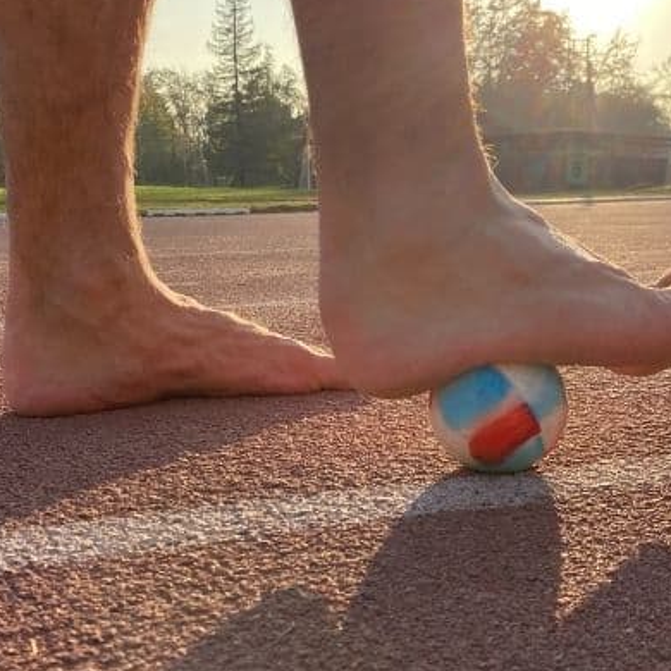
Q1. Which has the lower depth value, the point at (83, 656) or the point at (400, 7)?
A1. point at (83, 656)

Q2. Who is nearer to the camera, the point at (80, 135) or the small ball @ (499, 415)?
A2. small ball @ (499, 415)

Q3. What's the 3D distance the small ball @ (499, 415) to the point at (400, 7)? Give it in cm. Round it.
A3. 23

